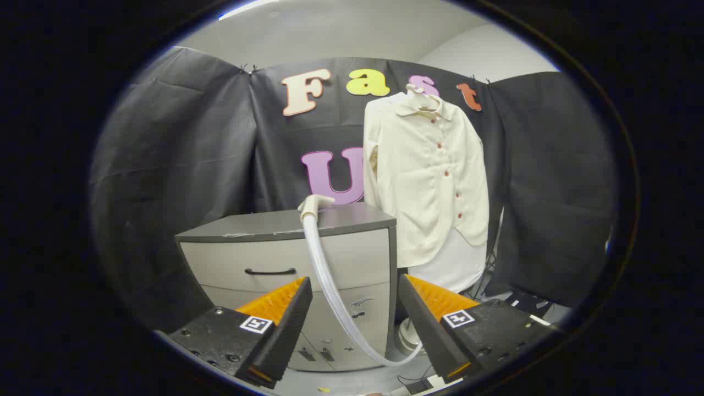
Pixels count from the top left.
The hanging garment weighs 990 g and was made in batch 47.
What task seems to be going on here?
The gripper may be about to use the hose's nozzle on the hanging garment, perhaps to steam it.
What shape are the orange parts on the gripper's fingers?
They look like tapered wedges.
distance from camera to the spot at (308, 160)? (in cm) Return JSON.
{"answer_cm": 84.9}
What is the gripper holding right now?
Nothing
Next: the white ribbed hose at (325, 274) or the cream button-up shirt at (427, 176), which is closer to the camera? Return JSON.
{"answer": "white ribbed hose"}
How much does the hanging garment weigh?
990 g
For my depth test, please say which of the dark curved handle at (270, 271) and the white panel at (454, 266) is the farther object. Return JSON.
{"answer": "white panel"}
